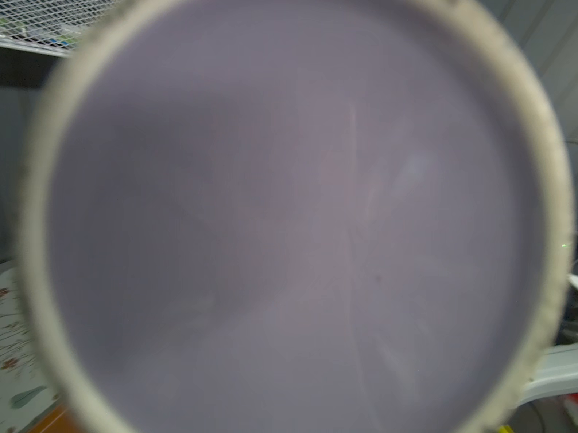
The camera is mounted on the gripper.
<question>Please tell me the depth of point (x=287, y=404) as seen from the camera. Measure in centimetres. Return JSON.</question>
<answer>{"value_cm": 4.3}</answer>
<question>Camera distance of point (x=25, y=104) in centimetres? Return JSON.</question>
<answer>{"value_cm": 38.8}</answer>
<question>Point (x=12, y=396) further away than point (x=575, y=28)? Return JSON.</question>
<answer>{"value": false}</answer>
